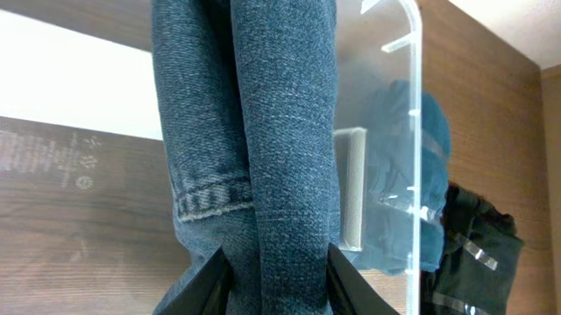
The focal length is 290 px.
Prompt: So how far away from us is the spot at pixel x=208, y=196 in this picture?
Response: 3 in.

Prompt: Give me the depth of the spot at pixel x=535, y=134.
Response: 23 in.

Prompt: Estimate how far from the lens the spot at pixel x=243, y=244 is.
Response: 3 in.

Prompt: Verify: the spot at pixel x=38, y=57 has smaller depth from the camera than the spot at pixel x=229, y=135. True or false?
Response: False.

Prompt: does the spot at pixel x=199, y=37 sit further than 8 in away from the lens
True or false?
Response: False.

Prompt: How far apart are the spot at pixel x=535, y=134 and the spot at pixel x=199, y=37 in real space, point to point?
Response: 29 in.

